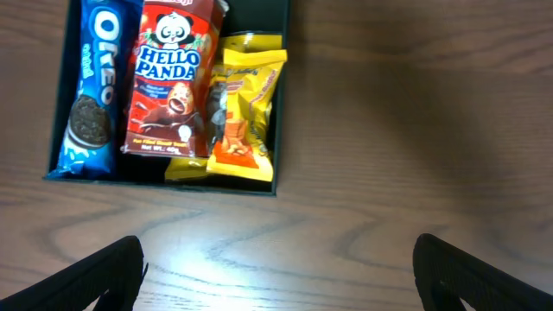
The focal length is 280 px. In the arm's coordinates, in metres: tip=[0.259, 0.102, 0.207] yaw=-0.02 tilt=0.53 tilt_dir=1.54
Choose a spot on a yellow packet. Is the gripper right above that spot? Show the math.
Yellow packet: pixel (238, 159)
Going straight down, the gripper lands at: (273, 206)
Gap right in the picture ≈ -0.029 m
Gap up in the picture ≈ 0.045 m
Picture right, in the arm's axes = (cos(yaw), sin(yaw)) = (cos(-0.02), sin(-0.02)) = (1.000, -0.020)
Picture up, in the arm's axes = (-sin(yaw), cos(yaw)) = (0.020, 1.000)
Move = gap right × picture right + gap up × picture up = -0.029 × (1.000, -0.020) + 0.045 × (0.020, 1.000) = (-0.028, 0.046) m
New position = tip + move = (0.259, 0.102) + (-0.028, 0.046) = (0.231, 0.148) m
Distance to move = √((-0.028)² + 0.046²) = 0.054 m
Lined up (within 0.02 m)? 0.054 ≥ 0.02, so no
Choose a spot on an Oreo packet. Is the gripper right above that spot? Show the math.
Oreo packet: pixel (110, 16)
Going straight down, the gripper lands at: (273, 206)
Gap right in the picture ≈ -0.144 m
Gap up in the picture ≈ 0.171 m
Picture right, in the arm's axes = (cos(yaw), sin(yaw)) = (cos(-0.02), sin(-0.02)) = (1.000, -0.020)
Picture up, in the arm's axes = (-sin(yaw), cos(yaw)) = (0.020, 1.000)
Move = gap right × picture right + gap up × picture up = -0.144 × (1.000, -0.020) + 0.171 × (0.020, 1.000) = (-0.141, 0.174) m
New position = tip + move = (0.259, 0.102) + (-0.141, 0.174) = (0.118, 0.276) m
Distance to move = √((-0.141)² + 0.174²) = 0.224 m
Lined up (within 0.02 m)? 0.224 ≥ 0.02, so no
